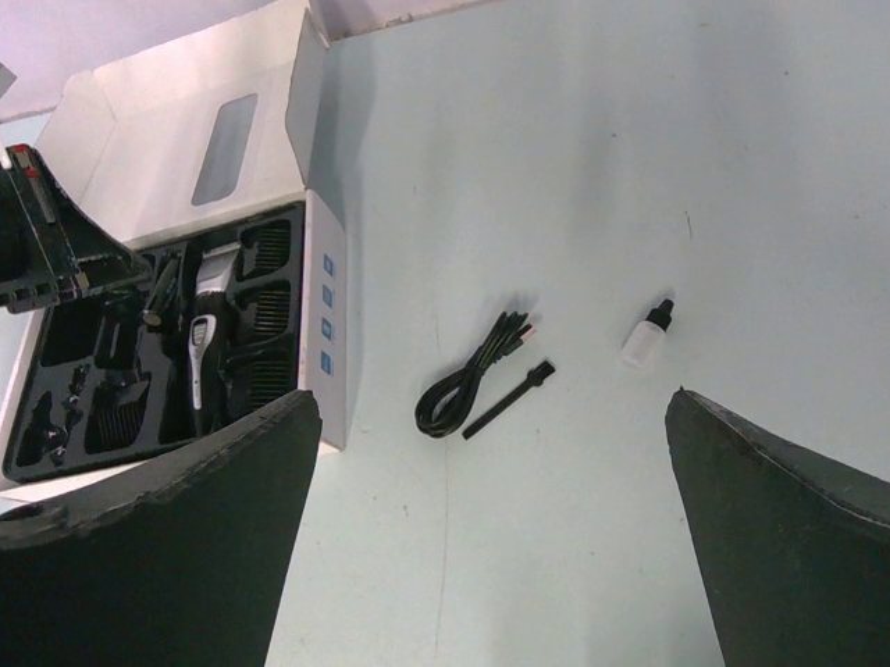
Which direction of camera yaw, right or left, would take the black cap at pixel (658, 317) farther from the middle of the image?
left
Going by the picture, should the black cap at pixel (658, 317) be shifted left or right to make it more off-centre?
right
